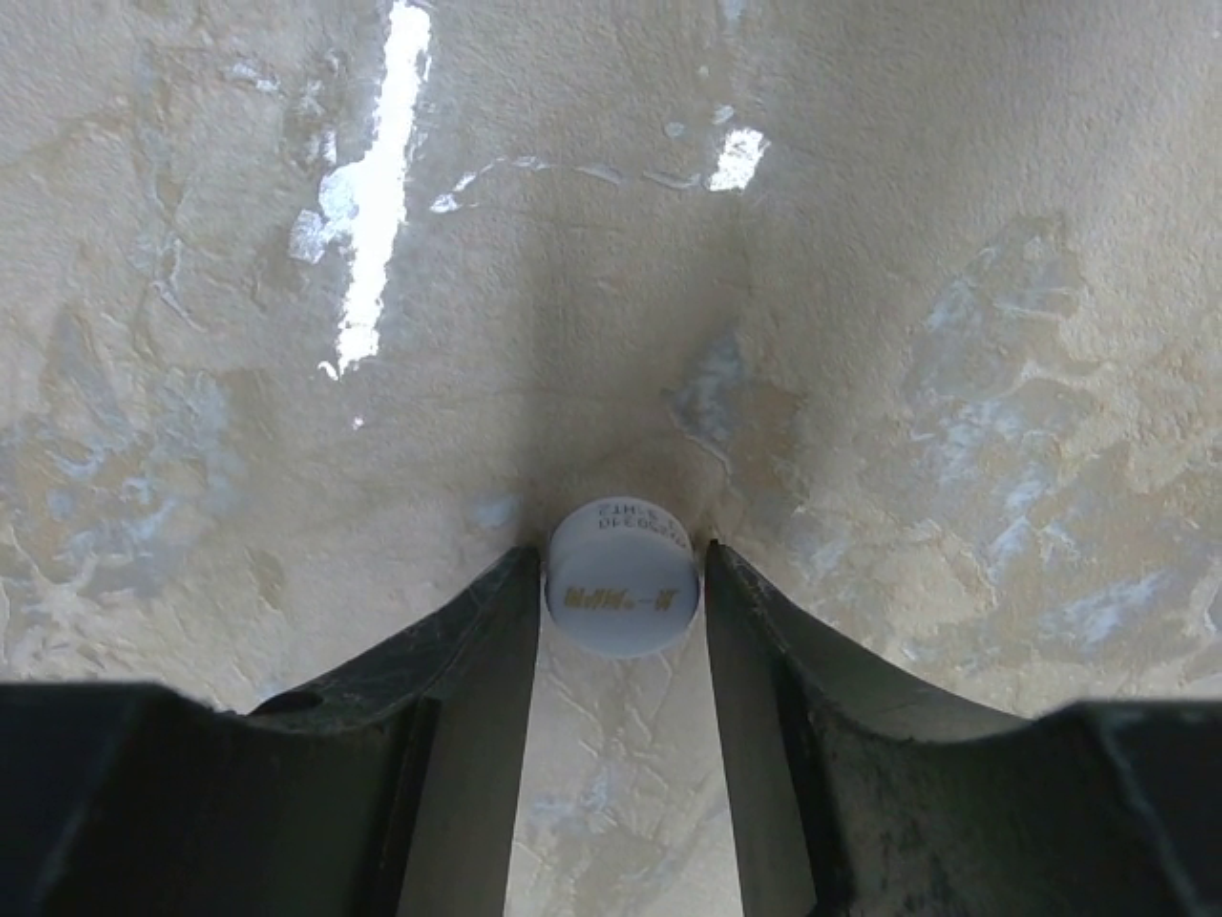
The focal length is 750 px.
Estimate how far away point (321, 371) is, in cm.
13.4
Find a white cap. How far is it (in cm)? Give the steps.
Position in the image: (621, 593)
Edge pixels: (622, 497), (622, 656)
Size in the image = 656 − 497 = 159 px
Physical size ≈ 3.1 cm
Distance = focal length × physical size / size in the image = 750 × 3.1 / 159 = 14.6 cm
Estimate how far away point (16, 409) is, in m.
0.135
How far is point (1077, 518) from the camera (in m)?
0.151
